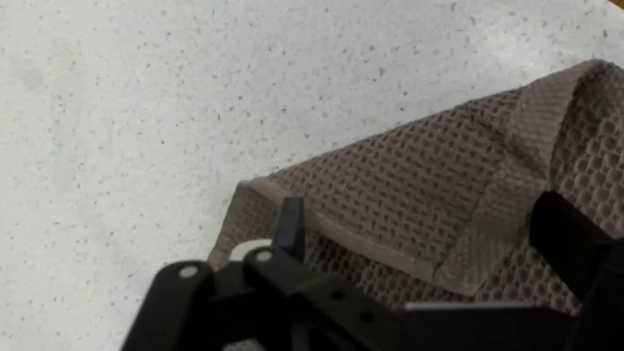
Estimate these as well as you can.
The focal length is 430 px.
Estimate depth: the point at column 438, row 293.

The distance from the camera to the point at column 438, row 293 is 17.4 centimeters.

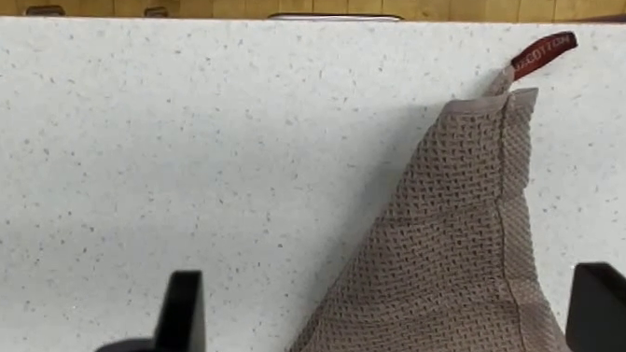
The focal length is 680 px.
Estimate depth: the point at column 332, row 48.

The distance from the camera to the point at column 332, row 48 is 37.1 centimeters.

